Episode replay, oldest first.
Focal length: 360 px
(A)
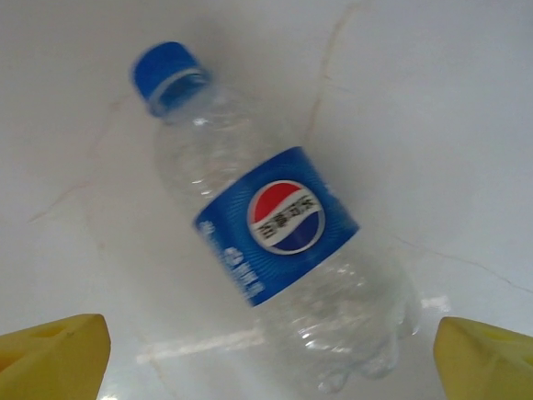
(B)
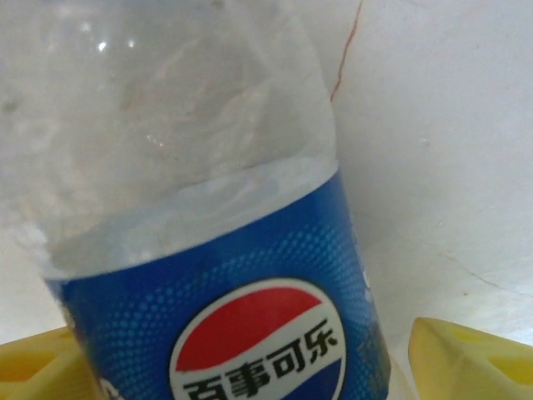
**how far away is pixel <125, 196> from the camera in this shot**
~97 millimetres

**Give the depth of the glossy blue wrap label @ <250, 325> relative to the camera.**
~58 millimetres

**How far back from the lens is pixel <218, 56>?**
~88 millimetres

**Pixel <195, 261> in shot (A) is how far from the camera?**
~192 millimetres

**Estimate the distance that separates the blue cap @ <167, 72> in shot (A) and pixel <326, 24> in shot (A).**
~79 millimetres

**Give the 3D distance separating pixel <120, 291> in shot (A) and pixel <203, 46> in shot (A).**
~139 millimetres

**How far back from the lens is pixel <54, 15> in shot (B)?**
~88 millimetres

